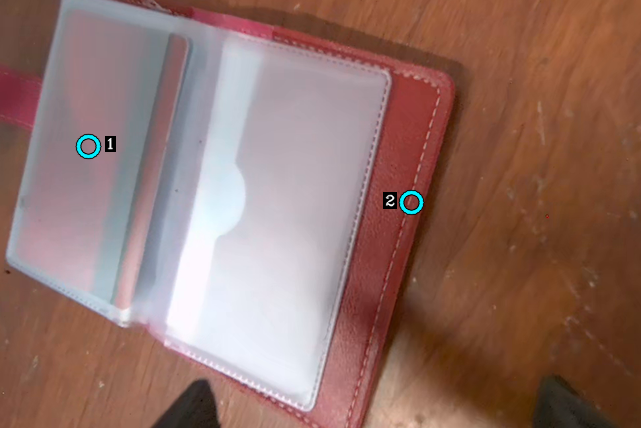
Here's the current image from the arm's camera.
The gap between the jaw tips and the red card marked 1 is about 123 millimetres.
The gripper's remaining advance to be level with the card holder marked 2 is 41 millimetres.
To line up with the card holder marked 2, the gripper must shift right.
